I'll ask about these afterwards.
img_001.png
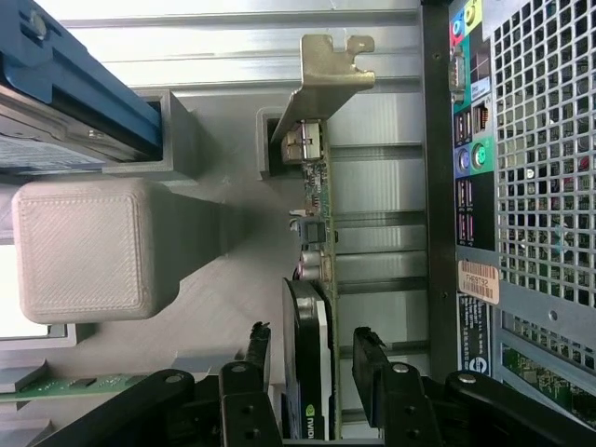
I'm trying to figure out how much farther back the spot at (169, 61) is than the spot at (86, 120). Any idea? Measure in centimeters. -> approx. 10.1 centimeters
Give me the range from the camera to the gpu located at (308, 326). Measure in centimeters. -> approx. 13.7 centimeters
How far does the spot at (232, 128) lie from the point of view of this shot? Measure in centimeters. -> approx. 21.2 centimeters
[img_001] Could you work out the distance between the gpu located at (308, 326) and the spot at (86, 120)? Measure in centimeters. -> approx. 10.2 centimeters
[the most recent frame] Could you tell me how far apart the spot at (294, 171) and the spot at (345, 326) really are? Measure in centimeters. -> approx. 9.8 centimeters
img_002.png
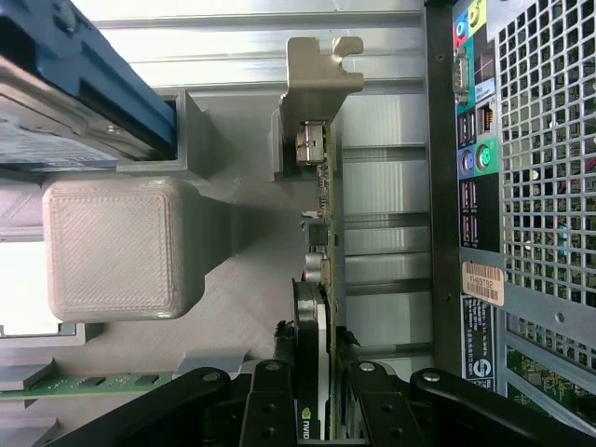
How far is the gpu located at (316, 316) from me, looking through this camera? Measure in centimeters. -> approx. 13.4 centimeters
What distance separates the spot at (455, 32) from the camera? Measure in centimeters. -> approx. 19.5 centimeters
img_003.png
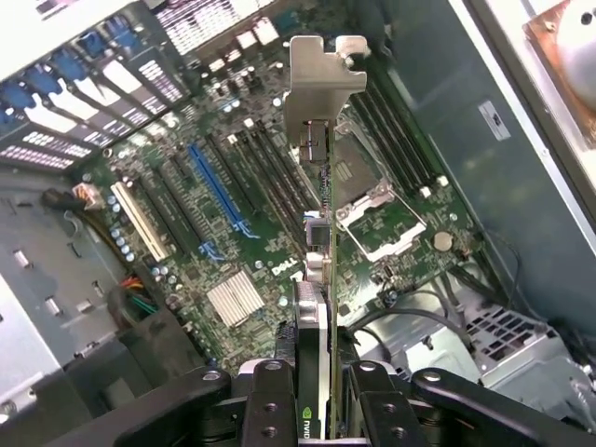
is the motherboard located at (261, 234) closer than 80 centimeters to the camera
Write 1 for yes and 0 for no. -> 1
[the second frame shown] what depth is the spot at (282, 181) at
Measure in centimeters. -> approx. 21.2 centimeters
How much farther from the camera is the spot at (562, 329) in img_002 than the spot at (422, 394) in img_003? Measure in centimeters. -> 3.4 centimeters
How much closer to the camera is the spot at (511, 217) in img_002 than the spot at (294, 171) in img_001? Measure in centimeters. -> 4.5 centimeters
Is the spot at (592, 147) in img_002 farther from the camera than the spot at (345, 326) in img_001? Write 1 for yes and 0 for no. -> 0
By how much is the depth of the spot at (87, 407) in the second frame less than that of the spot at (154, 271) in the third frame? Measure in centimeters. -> 15.0 centimeters
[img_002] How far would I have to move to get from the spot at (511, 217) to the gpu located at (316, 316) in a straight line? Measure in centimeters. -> approx. 9.6 centimeters
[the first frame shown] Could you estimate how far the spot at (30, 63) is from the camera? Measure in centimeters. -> approx. 8.2 centimeters
